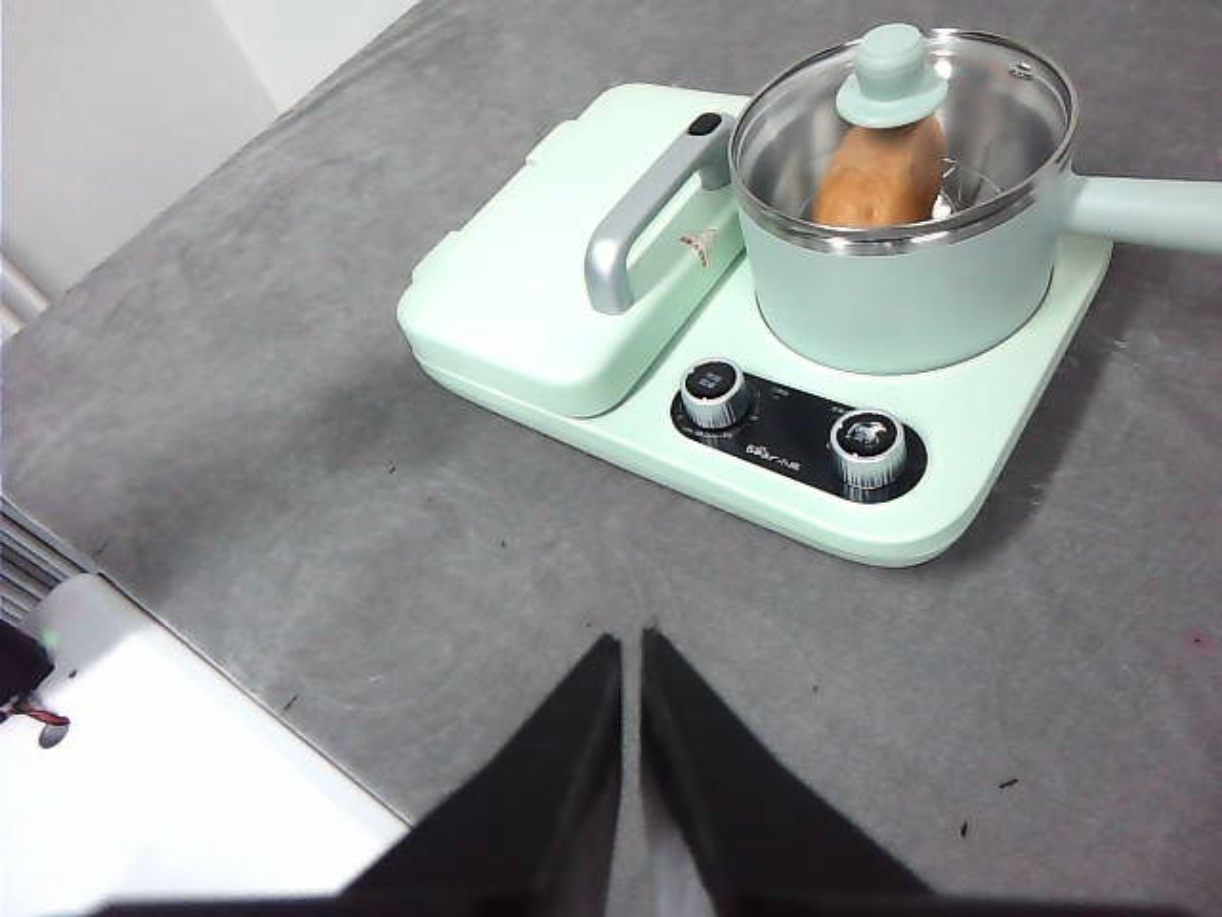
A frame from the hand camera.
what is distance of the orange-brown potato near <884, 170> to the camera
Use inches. 15.9 inches
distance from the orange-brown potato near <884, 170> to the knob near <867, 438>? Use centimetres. 12.6 centimetres
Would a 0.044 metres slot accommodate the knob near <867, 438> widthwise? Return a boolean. true
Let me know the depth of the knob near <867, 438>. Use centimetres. 39.6 centimetres
